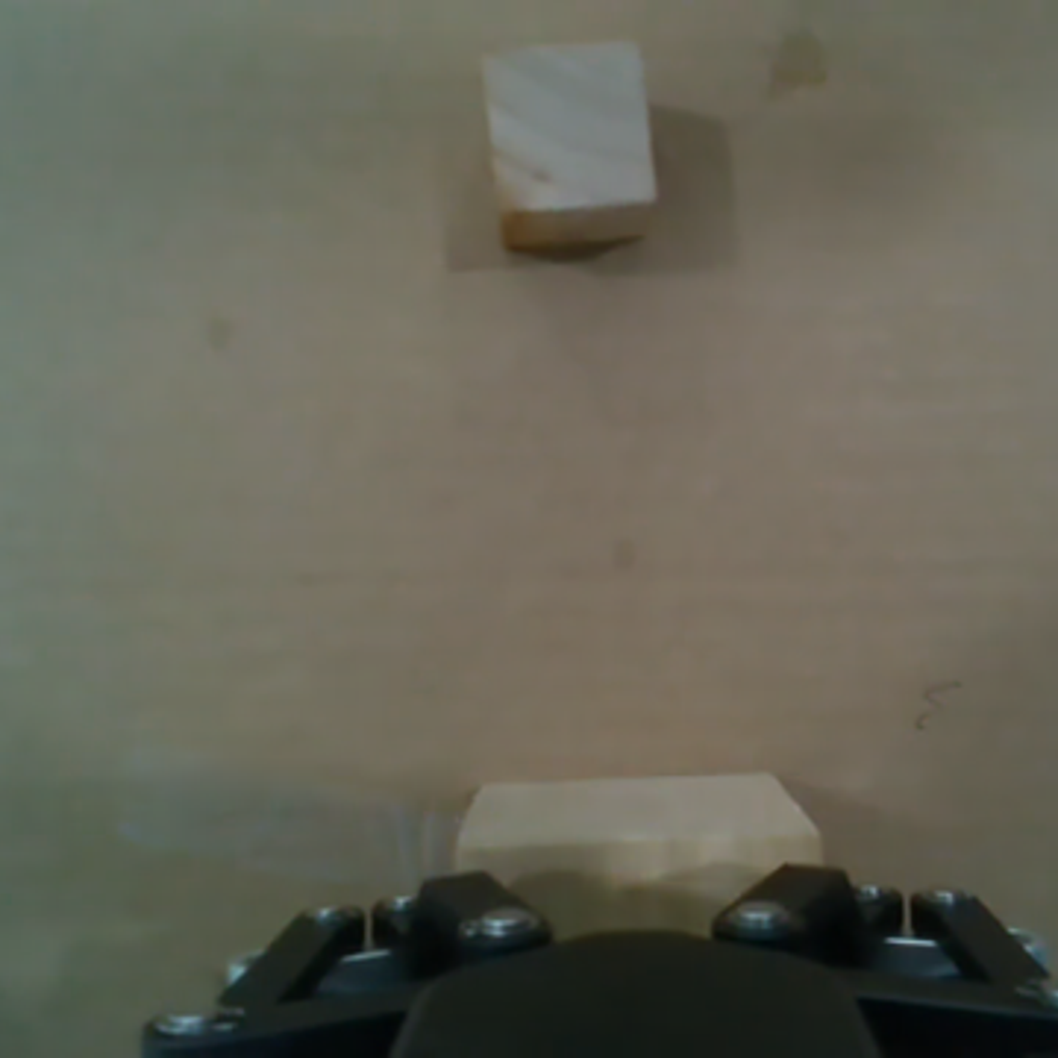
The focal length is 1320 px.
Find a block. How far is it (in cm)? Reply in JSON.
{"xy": [565, 92], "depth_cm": 24.8}
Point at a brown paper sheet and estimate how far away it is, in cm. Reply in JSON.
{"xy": [401, 515], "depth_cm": 27.2}
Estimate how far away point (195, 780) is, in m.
0.27
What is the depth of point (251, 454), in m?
0.27
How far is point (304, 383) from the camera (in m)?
0.27
